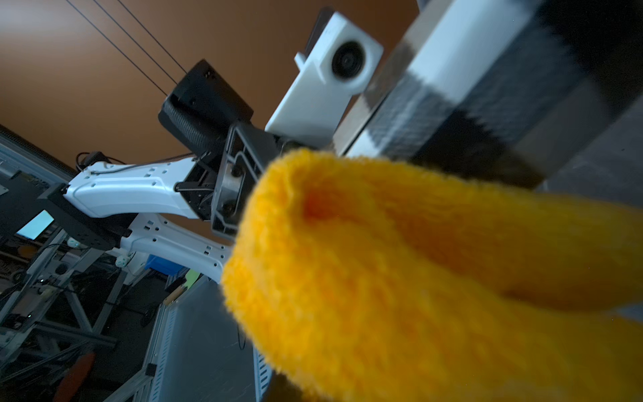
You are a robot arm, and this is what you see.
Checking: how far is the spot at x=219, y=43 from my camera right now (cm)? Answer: Depth: 54.9 cm.
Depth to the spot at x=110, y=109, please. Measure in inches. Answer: About 21.7 in from the camera.
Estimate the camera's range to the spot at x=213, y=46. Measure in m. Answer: Somewhere near 0.549 m.
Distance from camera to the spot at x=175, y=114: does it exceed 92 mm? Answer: Yep.
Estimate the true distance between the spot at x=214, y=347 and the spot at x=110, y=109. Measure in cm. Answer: My estimate is 61.4 cm.
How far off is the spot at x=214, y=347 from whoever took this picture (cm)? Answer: Estimated at 58.4 cm.
